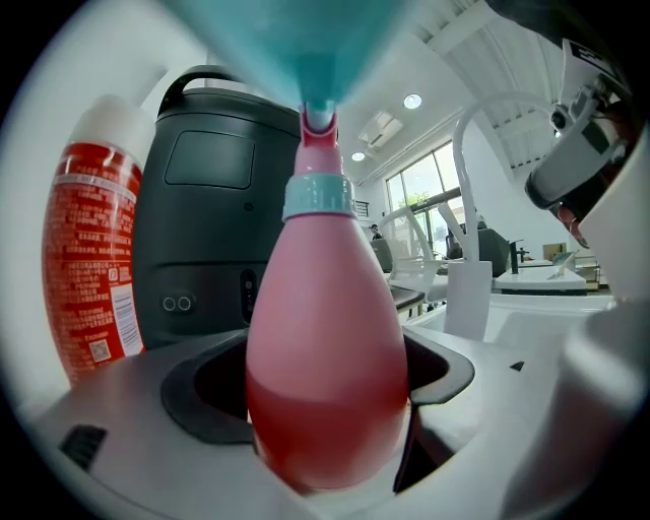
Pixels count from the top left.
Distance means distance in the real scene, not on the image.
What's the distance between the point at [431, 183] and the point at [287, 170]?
About 5.791 m.
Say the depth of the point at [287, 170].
About 0.308 m.
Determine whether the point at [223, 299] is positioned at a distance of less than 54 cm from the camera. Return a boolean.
True
